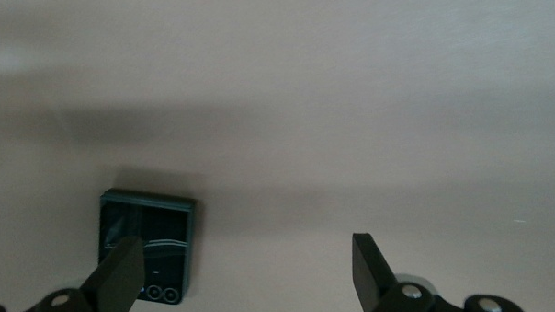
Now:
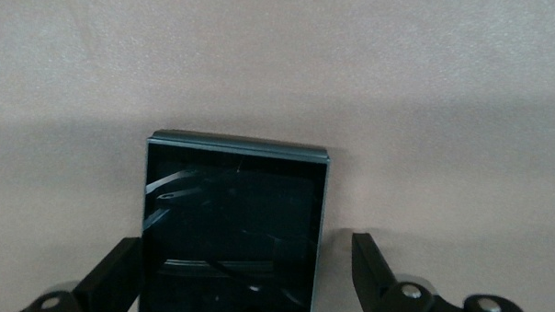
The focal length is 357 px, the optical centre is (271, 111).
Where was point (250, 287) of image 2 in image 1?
[153, 271]
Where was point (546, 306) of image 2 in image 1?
[313, 281]
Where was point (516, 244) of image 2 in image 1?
[298, 250]
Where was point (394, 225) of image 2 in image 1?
[234, 238]
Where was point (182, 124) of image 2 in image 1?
[121, 181]
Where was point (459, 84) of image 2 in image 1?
[267, 165]
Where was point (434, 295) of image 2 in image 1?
on the gripper
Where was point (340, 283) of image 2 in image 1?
[206, 268]
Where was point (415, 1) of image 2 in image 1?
[244, 121]
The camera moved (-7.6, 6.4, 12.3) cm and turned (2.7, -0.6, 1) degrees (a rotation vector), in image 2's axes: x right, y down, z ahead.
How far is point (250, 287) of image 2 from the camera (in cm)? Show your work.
In image 1: (153, 271)
Lens distortion: small
With the camera's turn undone = (153, 271) rotated by (-2.7, 0.6, -1) degrees = (158, 293)
Parallax in x = 158 - 250 = -92 px
Pixels from centre = 158 - 271 = -113 px
Depth = (focal length × move right - pixels from centre × move ahead) / parallax = (357 × (-7.6) - (-113) × 12.3) / (-92) = (-2713.2 - (-1389.9)) / (-92) = -1323.3 / (-92) = 14.4 cm
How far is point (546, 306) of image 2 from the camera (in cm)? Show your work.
In image 1: (313, 281)
Lens distortion: small
With the camera's turn undone = (313, 281) rotated by (-2.7, 0.6, -1) degrees = (321, 302)
Parallax in x = 321 - 546 = -225 px
Pixels from centre = 321 - 271 = 50 px
Depth = (focal length × move right - pixels from centre × move ahead) / parallax = (357 × (-7.6) - 50 × 12.3) / (-225) = (-2713.2 - 615) / (-225) = -3328.2 / (-225) = 14.8 cm
